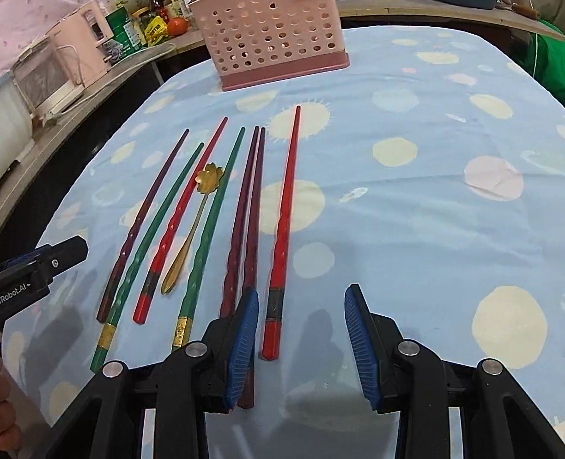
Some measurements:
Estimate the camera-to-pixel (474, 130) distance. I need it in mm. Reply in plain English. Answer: Close to 193 millimeters.
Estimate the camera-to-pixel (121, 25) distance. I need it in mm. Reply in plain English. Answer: Close to 630 millimeters.
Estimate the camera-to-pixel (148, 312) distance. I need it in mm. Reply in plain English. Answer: Close to 175 millimeters.
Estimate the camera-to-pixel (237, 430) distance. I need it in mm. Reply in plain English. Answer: Close to 117 millimeters.
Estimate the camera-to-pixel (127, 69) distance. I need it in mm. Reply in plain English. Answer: Close to 475 millimeters.
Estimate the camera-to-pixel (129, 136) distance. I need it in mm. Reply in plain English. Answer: Close to 385 millimeters.
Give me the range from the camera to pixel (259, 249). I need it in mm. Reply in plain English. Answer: It's about 182 millimeters away.
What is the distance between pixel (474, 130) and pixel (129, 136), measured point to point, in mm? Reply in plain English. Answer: Best guess: 451 millimeters.
